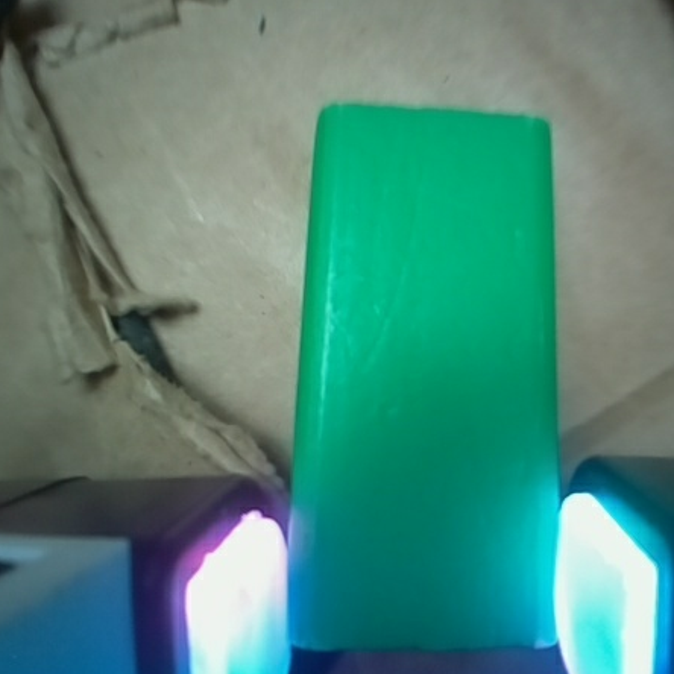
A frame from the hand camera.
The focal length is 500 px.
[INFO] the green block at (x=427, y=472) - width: 3 cm.
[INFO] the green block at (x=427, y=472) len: 6 cm.
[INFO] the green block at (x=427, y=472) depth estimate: 6 cm.
